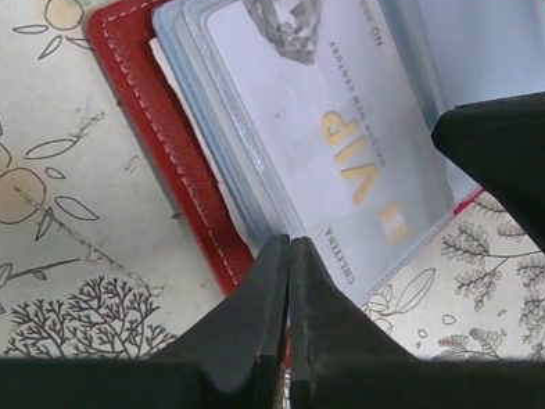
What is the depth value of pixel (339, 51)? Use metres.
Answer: 0.158m.
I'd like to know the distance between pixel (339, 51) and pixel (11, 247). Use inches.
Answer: 3.7in.
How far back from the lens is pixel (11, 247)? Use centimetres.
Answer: 13.2cm.
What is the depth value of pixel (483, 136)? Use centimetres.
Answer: 16.8cm.
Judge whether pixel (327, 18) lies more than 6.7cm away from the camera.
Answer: Yes.
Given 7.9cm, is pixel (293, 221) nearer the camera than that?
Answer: No.
